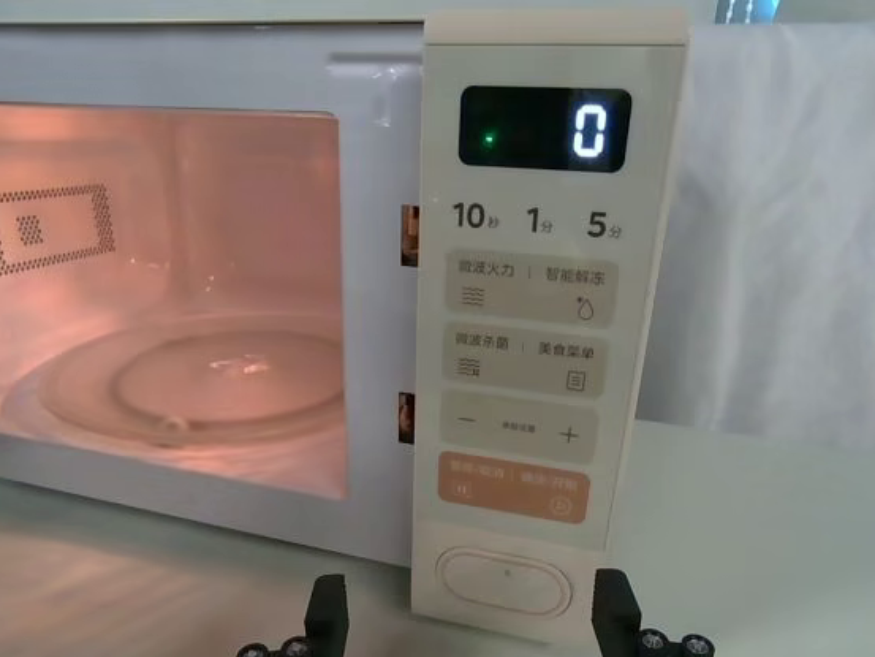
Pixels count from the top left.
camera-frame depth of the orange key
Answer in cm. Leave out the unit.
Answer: 24.4
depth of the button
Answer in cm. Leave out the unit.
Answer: 26.2
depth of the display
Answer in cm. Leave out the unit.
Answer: 19.5
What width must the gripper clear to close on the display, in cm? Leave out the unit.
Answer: 2.4
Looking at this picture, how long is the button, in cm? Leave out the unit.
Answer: 5.7
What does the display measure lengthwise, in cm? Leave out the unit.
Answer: 5.3
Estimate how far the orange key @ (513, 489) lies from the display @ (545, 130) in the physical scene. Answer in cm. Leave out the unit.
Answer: 13.0
